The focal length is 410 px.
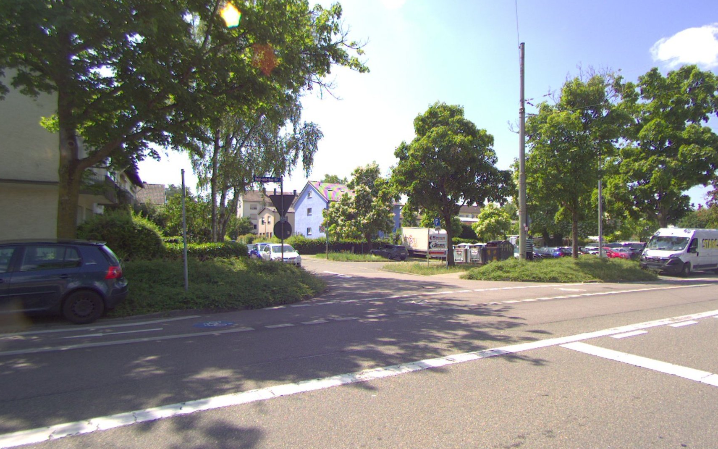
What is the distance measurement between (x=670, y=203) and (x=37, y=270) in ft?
100

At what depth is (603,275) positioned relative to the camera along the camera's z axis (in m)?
18.3

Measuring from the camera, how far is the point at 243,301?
31.3ft

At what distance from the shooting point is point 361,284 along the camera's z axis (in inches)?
564

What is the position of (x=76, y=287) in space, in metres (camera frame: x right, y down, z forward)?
(-5.22, 1.11, 7.49)

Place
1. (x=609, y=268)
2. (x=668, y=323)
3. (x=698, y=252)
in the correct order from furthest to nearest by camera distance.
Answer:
(x=698, y=252) → (x=609, y=268) → (x=668, y=323)

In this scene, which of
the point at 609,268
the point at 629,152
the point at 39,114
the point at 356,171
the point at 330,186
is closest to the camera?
the point at 39,114

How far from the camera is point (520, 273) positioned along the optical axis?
1794 centimetres

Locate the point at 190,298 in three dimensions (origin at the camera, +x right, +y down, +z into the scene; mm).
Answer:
(-3681, 1553, 8906)

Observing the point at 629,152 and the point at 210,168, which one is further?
the point at 629,152

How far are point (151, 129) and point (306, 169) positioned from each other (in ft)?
29.2

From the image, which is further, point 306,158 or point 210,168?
point 306,158

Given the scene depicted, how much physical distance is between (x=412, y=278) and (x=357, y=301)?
22.3 ft

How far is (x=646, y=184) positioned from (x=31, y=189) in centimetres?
3237

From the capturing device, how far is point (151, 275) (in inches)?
402

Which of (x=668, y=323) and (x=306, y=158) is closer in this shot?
(x=668, y=323)

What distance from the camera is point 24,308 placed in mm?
7042

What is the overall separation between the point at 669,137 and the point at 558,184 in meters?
7.70

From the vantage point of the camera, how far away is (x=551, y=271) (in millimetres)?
17797

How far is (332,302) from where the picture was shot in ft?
32.2

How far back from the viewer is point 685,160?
24042mm

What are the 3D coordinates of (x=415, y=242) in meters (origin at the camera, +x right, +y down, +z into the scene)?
(5.99, 1.90, 44.22)

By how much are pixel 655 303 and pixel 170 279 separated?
11.7 m
